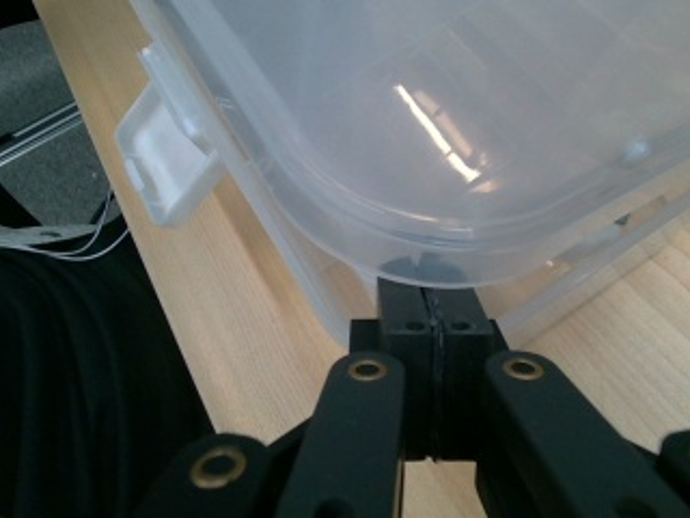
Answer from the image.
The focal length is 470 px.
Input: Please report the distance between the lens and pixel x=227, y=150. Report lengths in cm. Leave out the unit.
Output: 18.0
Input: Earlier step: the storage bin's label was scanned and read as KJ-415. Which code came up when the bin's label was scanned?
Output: The label was read as KJ-415.
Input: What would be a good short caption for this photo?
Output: Gripper meets clear plastic box
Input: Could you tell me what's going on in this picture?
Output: A black gripper with closed jaws is at the edge of a clear plastic container with a lid, which sits on a light wooden surface.
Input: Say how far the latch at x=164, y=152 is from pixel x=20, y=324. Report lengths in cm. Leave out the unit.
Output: 15.1
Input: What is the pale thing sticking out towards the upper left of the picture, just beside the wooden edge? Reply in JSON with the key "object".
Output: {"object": "plastic latch"}
